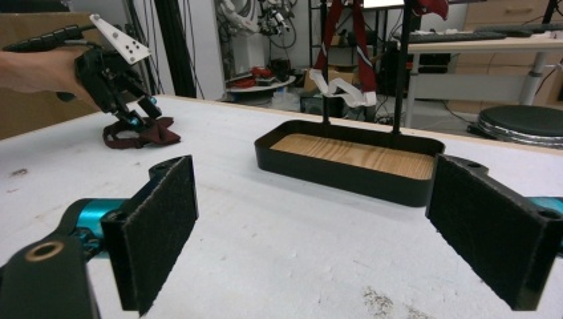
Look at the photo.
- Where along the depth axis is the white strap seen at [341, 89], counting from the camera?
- 0.31 meters
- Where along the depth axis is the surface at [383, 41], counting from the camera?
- 2.80 meters
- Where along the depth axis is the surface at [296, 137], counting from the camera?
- 0.40 meters
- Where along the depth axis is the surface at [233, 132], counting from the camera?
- 0.46 meters
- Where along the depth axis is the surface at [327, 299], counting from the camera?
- 0.19 meters
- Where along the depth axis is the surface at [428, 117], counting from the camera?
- 2.21 meters
